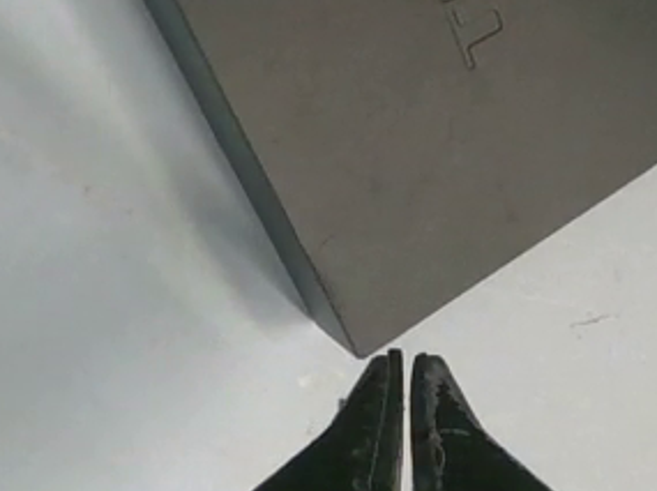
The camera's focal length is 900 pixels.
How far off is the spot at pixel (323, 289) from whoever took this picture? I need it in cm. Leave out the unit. 17.8
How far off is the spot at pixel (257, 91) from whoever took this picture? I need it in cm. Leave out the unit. 16.3
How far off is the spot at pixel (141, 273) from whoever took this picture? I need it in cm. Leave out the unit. 18.4
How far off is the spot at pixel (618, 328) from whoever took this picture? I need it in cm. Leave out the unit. 23.8
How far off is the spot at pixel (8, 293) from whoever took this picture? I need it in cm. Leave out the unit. 17.5
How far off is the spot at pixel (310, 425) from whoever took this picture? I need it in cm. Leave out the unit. 20.8
